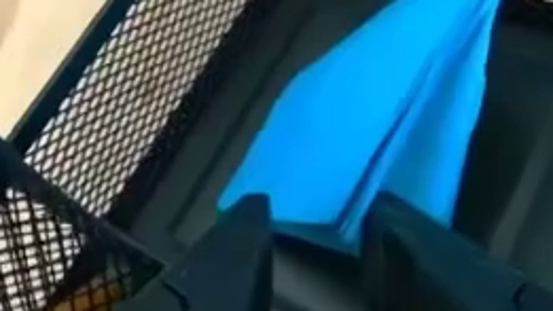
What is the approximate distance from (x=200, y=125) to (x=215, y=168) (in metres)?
0.015

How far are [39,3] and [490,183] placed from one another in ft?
0.530

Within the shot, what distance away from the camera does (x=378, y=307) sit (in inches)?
3.43

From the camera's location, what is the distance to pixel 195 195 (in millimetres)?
182

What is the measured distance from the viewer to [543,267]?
15.1 cm

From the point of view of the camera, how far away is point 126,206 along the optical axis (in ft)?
0.605

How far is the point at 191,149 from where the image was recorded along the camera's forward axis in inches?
7.47

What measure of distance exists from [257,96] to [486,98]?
0.199 feet

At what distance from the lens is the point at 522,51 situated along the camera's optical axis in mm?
178

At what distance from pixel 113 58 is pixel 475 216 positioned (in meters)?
0.096

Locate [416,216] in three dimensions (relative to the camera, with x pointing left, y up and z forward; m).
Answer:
(-0.020, -0.009, 0.101)

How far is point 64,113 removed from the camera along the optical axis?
16.4 cm

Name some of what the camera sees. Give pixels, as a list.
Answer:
- black mesh tray (170,43)

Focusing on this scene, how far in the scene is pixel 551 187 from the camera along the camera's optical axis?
0.523ft

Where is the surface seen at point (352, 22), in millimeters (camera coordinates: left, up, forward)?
(-22, 38, 196)
